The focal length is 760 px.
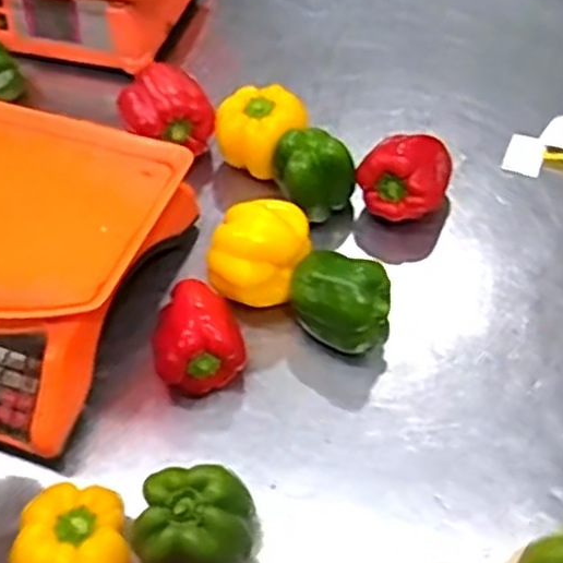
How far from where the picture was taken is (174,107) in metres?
0.80

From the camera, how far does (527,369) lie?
0.68m

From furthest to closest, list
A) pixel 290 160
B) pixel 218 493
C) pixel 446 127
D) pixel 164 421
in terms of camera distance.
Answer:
1. pixel 446 127
2. pixel 290 160
3. pixel 164 421
4. pixel 218 493

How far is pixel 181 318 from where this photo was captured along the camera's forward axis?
26.34 inches

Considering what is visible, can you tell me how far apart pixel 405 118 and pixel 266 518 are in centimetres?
49.2

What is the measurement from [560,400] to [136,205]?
41.6 cm

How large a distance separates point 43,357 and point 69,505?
131mm

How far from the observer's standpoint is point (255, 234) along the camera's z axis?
26.69 inches

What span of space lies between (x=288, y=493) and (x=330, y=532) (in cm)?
4.8

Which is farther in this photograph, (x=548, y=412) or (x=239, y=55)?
(x=239, y=55)

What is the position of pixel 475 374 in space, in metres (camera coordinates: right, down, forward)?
(0.178, 0.086, 0.676)

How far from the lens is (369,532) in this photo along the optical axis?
609 mm

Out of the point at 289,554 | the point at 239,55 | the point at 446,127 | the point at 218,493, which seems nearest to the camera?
the point at 218,493

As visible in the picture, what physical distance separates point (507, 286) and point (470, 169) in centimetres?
15.7

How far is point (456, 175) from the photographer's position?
32.24 inches

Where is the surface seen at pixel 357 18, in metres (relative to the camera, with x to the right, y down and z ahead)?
(0.104, -0.352, 1.019)

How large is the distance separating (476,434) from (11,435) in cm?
39.7

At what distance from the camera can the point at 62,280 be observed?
2.120 ft

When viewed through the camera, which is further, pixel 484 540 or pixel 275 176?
pixel 275 176

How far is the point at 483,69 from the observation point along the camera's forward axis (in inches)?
36.48

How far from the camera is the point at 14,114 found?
762 mm

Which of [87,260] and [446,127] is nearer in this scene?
[87,260]

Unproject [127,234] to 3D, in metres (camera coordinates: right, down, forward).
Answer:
(-0.132, -0.040, 0.674)
